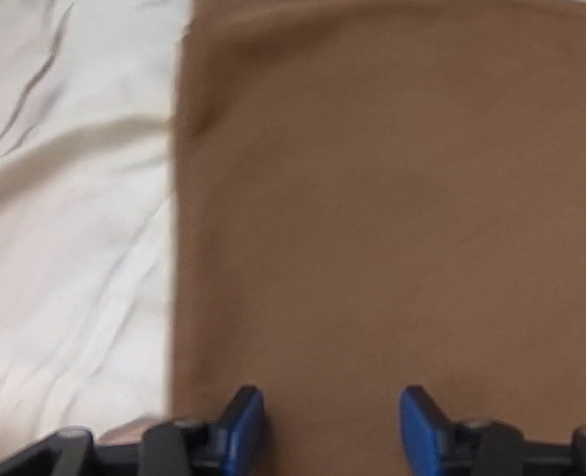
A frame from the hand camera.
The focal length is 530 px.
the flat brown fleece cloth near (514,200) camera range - 8 inches
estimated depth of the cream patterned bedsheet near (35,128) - 9 inches
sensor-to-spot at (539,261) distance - 8 inches
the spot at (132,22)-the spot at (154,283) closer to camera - the spot at (154,283)
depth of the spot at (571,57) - 11 inches
